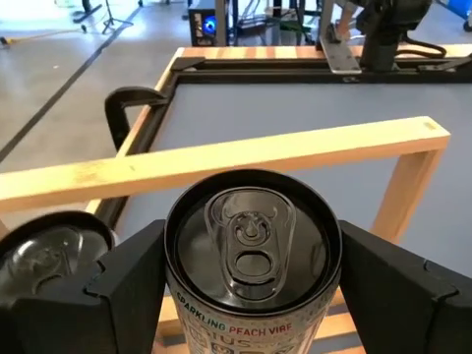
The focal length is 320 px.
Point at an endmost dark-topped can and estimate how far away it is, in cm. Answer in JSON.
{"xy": [254, 252], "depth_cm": 9.3}
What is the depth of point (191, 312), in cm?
8.8
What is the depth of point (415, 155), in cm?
17.8
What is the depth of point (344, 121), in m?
0.497
